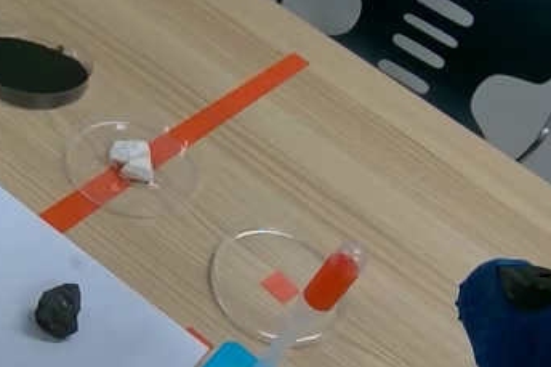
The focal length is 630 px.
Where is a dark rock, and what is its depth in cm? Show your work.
Pixel: (56, 313)
Edges: (58, 287), (58, 338)
Apparent size = 338 − 287 = 51 px
Physical size ≈ 2.7 cm
Depth = focal length × physical size / apparent size = 630 × 2.7 / 51 = 33.4 cm
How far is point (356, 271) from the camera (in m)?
0.222
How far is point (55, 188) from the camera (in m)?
0.401
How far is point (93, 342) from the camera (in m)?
0.343
